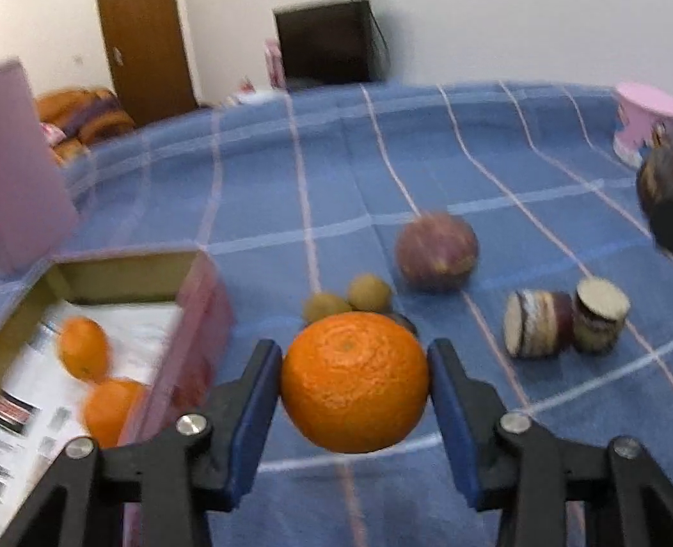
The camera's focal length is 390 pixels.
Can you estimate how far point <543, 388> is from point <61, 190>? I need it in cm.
48.5

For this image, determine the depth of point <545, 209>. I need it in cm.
29.1

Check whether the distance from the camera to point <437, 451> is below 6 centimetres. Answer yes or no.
no

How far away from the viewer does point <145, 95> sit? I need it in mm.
3545

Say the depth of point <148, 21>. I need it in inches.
124.7

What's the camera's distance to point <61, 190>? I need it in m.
0.362

